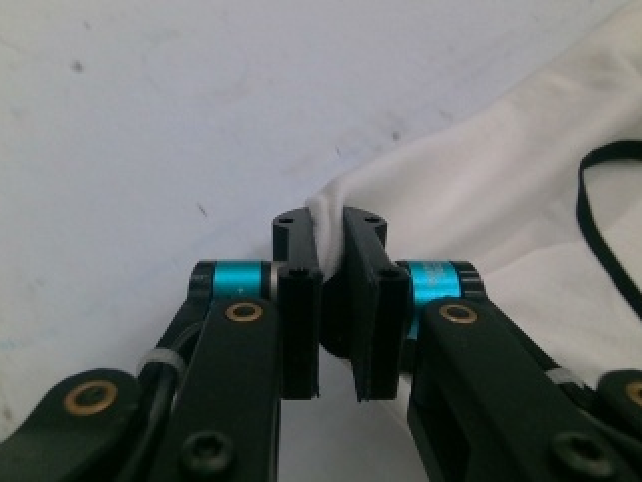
Distance of pixel <209, 296> from camera < 2 inches? Reply YES or NO.
NO
How far apart, point to point, are pixel <534, 177> and pixel <65, 264>? Answer in a sentence.
That's roughly 7.4 inches.
how far away is pixel <546, 298> from the camera in this shot
Tell me briefly.
Roughly 6.6 inches.
